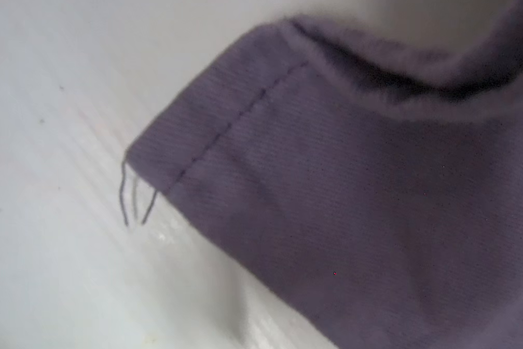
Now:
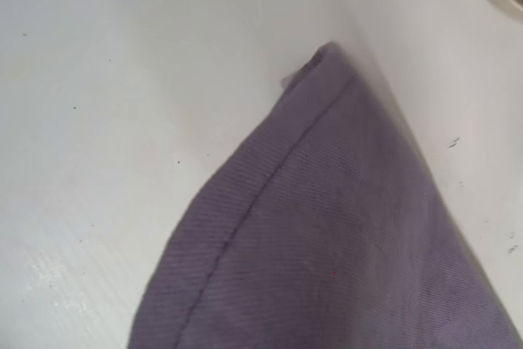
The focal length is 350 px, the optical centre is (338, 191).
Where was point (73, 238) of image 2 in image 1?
[26, 116]
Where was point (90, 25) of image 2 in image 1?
out of view
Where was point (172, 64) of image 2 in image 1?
out of view
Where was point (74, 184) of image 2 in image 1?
out of view
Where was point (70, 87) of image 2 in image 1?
out of view
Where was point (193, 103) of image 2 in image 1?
out of view
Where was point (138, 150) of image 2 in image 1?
out of view
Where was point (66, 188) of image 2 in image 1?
out of view
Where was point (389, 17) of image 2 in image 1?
out of view
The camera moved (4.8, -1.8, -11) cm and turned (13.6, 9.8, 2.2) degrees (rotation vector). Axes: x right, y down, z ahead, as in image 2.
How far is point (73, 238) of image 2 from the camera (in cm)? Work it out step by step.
Same point in image 1: (26, 116)
Lens distortion: small
With the camera's turn undone = (26, 116) rotated by (-13.6, -9.8, -2.2) degrees = (-95, 209)
Disparity in x = -95 - 73 = -168 px
Pixels from centre = -95 - 338 = -433 px
Depth = (focal length * move right - pixels from centre * move ahead) / disparity = (350 * 4.8 - (-433) * (-11)) / (-168) = (1680 - 4763) / (-168) = -3083 / (-168) = 18.4 cm
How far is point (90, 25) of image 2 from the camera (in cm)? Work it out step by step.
Same point in image 1: out of view, so can't triangulate
Estimated depth: about 18.5 cm
